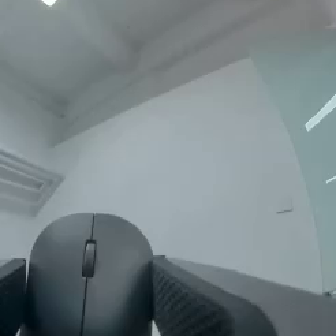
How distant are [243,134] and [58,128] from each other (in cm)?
224.7

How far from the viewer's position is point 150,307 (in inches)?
3.45

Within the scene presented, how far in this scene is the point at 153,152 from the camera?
5.234 feet

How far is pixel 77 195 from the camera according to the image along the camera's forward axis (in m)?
1.786

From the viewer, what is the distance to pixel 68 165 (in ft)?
6.496

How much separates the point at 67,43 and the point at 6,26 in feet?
2.257

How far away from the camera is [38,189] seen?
81.42 inches

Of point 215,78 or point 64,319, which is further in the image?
point 215,78

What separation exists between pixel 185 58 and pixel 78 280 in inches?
88.85

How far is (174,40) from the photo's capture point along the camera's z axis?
2021mm

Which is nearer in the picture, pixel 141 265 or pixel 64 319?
pixel 64 319

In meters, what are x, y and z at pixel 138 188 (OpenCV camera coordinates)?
(-0.212, 0.149, 1.550)

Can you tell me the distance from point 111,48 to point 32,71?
1053 millimetres

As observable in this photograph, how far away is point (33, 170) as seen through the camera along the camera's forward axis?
171.0 cm

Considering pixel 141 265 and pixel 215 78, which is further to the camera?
pixel 215 78

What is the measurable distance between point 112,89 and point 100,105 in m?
0.243

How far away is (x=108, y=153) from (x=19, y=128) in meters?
1.205

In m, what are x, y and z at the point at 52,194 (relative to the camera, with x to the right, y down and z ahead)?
(-1.206, 0.303, 1.955)

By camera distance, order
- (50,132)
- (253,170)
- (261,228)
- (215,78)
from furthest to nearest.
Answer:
(50,132) → (215,78) → (253,170) → (261,228)

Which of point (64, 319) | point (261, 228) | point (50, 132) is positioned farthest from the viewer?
point (50, 132)

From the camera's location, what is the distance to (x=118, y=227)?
0.094 m

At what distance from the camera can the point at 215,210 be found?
1.285 meters

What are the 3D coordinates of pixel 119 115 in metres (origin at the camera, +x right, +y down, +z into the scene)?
(-0.434, -0.498, 1.879)
